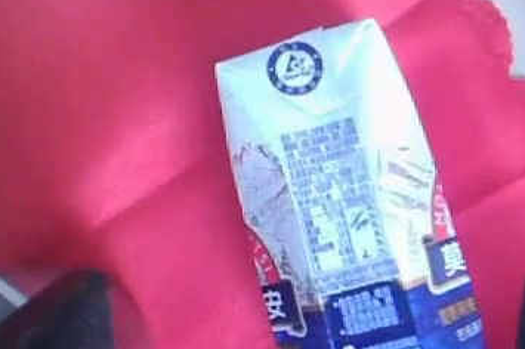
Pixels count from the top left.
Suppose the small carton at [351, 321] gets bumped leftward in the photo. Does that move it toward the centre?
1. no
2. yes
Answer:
2. yes
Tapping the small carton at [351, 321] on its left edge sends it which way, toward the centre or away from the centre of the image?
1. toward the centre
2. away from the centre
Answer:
2. away from the centre
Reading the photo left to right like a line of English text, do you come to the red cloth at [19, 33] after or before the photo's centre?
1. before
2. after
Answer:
1. before
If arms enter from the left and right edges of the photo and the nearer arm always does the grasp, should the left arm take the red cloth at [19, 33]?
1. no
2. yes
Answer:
2. yes
